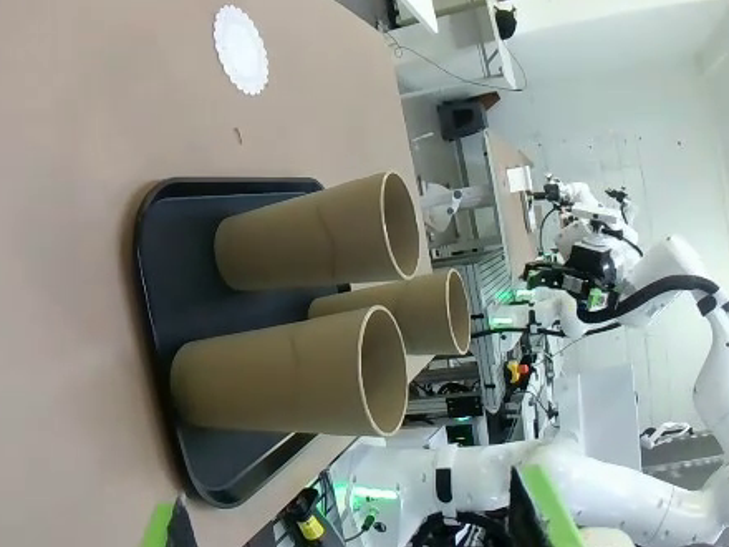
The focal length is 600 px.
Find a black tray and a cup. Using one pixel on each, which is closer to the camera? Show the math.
Black tray: at (188, 300), depth ≈ 45.8 cm
Cup: at (327, 373), depth ≈ 36.2 cm
Compare the depths: 36.2 < 45.8
Answer: cup
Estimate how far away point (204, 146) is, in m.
0.505
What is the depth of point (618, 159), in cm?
357.2
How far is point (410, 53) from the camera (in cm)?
349.1
